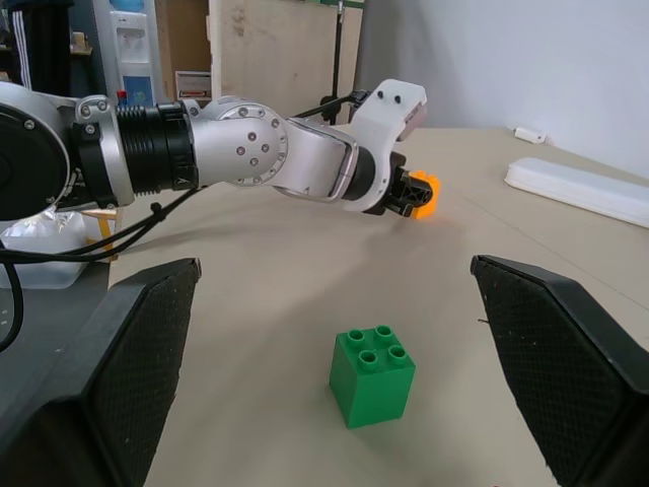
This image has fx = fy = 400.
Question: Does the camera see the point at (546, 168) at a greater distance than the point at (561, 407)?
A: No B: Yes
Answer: B

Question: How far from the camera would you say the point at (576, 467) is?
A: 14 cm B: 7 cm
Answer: B

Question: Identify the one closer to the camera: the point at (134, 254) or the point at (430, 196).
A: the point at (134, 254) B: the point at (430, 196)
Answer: A

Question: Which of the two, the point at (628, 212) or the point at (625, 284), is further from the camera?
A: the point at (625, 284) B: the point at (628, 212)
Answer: B

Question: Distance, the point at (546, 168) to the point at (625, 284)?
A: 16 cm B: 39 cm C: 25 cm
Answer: C

